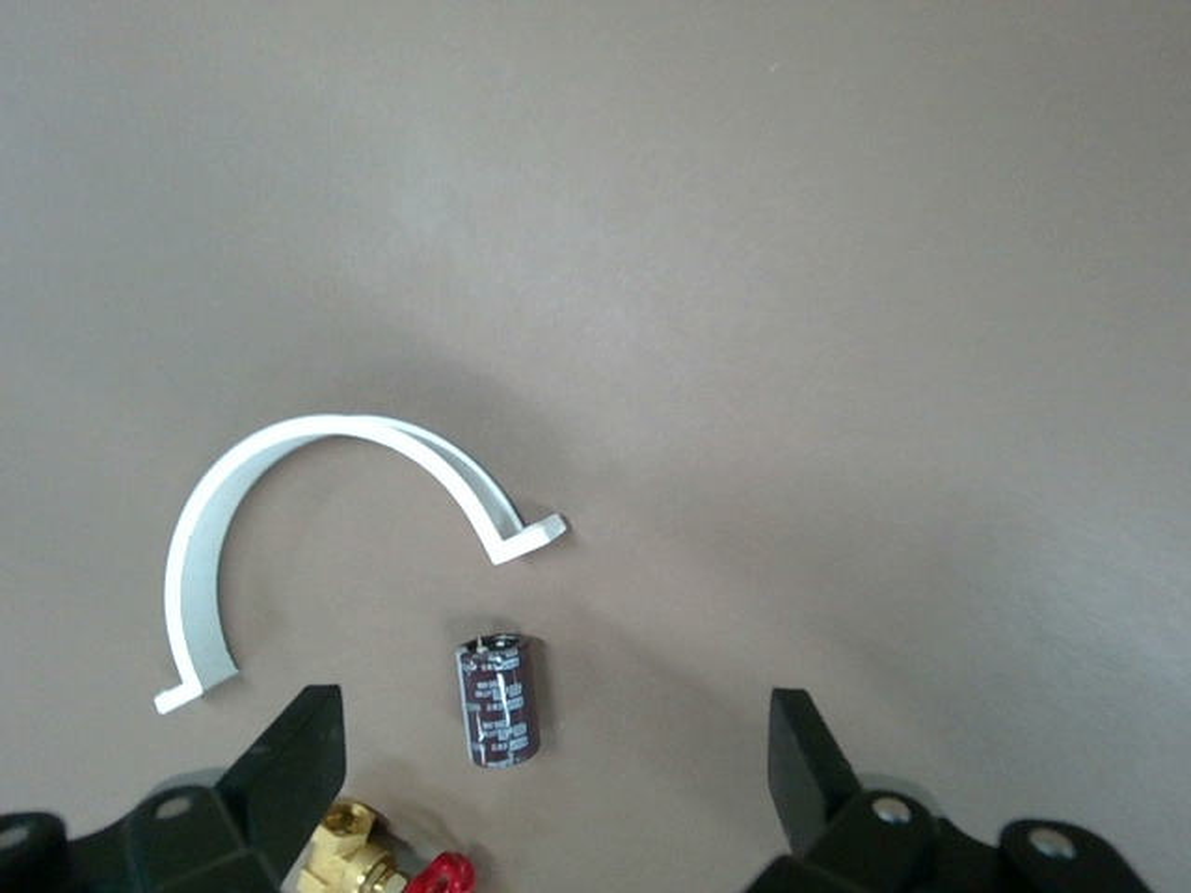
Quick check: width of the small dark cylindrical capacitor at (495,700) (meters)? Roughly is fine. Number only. 0.03
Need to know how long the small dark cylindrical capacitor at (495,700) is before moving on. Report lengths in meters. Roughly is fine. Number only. 0.05
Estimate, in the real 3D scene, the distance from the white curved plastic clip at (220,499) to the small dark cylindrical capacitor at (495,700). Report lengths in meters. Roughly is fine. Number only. 0.15
